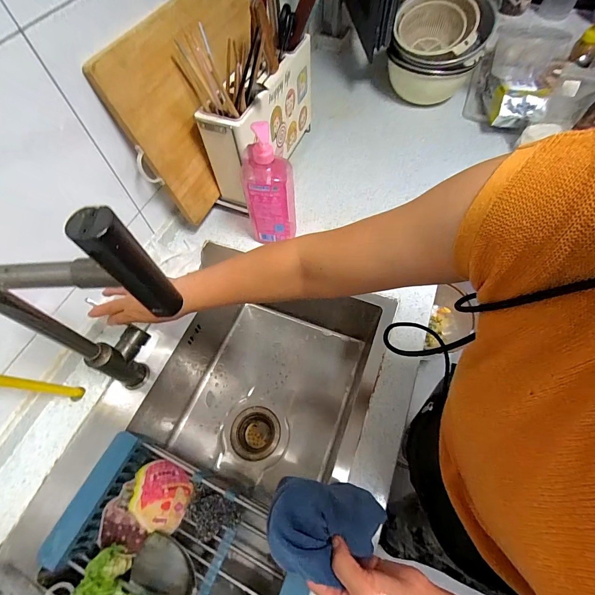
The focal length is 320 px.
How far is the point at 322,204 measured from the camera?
781 millimetres

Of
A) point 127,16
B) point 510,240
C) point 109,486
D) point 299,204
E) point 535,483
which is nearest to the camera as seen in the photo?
point 510,240

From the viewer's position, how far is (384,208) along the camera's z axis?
2.540ft

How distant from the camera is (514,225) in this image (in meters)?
0.199

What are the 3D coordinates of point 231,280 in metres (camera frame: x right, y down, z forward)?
(-0.087, -0.022, 0.420)

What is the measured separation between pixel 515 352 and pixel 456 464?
0.649 feet

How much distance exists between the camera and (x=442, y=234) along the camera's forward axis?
26.7cm

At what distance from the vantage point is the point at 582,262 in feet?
0.600

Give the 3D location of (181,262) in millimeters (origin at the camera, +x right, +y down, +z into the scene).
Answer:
(-254, -77, 699)

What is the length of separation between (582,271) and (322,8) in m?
1.320

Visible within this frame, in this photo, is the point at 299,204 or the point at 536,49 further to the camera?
the point at 536,49

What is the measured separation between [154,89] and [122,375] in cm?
49.4

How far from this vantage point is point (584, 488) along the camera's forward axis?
0.202m

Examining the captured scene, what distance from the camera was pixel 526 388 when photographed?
23.3 centimetres

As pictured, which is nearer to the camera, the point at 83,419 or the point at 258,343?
the point at 83,419

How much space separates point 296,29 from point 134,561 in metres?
1.225

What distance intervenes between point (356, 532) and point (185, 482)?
0.348 metres

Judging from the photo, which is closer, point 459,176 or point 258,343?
point 459,176

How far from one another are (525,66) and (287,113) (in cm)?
73.2

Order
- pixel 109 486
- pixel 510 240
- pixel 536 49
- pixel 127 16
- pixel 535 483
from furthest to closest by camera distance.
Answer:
1. pixel 127 16
2. pixel 536 49
3. pixel 109 486
4. pixel 535 483
5. pixel 510 240

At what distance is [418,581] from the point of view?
30.5 centimetres

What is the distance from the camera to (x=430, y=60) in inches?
32.27

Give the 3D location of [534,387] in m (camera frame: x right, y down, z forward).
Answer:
(0.170, 0.065, 0.228)
